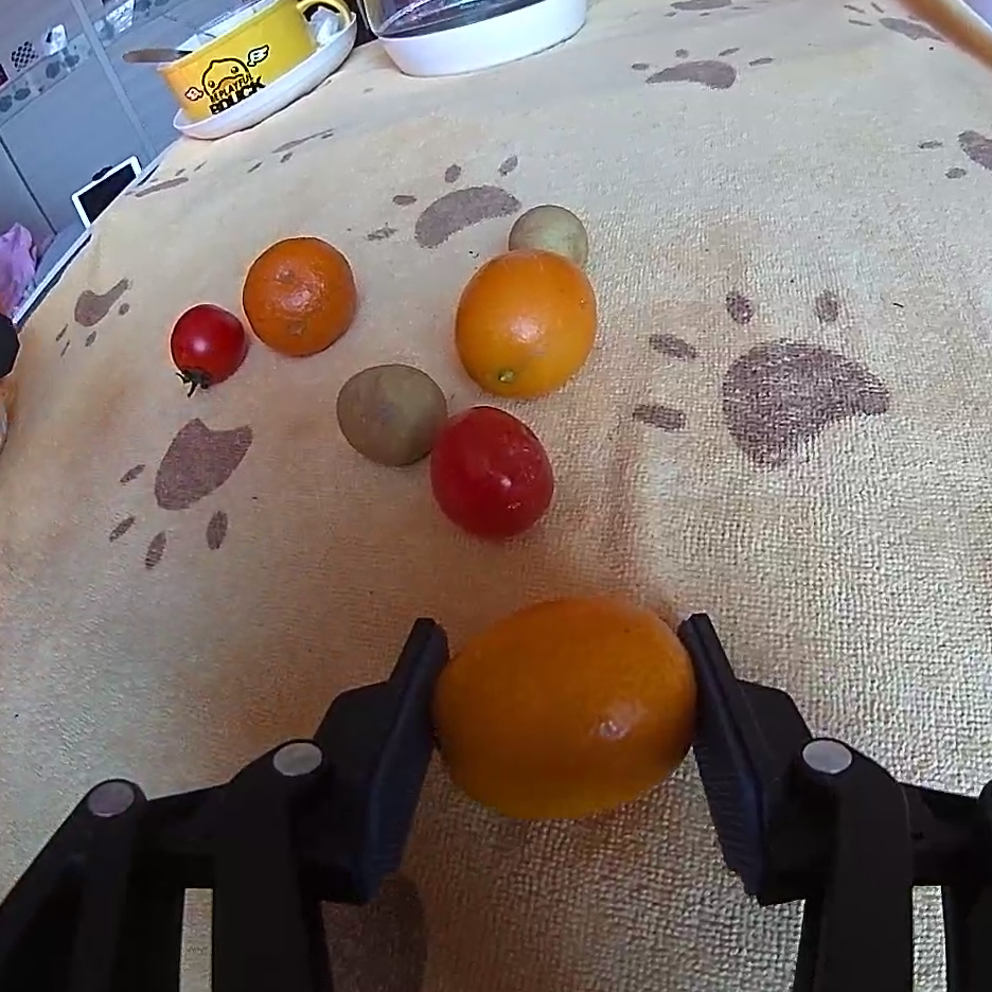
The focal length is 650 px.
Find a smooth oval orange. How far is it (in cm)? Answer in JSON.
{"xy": [565, 707], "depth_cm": 9.1}
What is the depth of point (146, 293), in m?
0.292
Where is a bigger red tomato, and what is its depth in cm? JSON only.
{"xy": [491, 471], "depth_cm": 14.0}
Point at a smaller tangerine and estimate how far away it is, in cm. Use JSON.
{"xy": [300, 296], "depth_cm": 19.6}
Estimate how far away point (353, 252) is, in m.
0.251
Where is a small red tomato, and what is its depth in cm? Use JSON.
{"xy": [208, 341], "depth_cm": 20.7}
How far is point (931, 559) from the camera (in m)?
0.126
